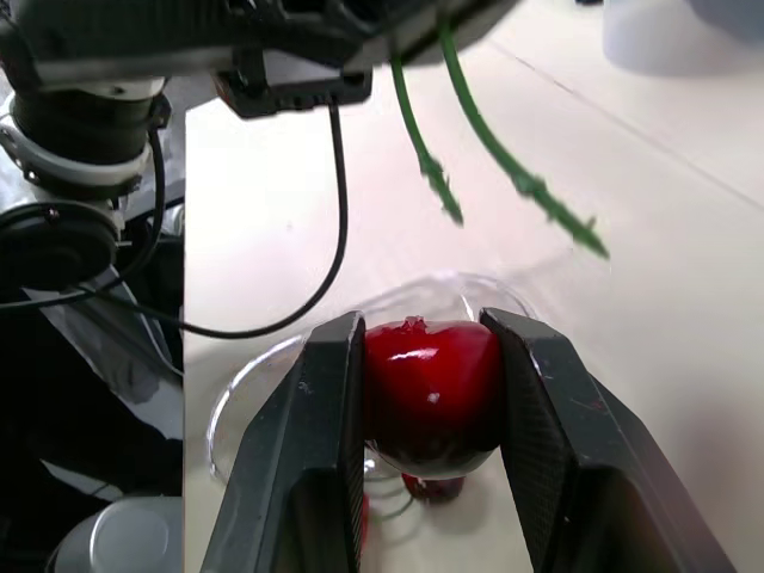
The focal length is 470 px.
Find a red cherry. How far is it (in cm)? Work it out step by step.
Pixel: (433, 402)
Opposite edges: (433, 322), (433, 478)
Span in the image = 478 - 322 = 156 px
True span ≈ 2.8 cm
Distance from the camera = focal length × true span / span in the image = 470 × 2.8 / 156 = 8.4 cm
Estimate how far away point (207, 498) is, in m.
0.264
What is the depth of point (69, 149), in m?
0.221
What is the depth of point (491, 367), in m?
0.082
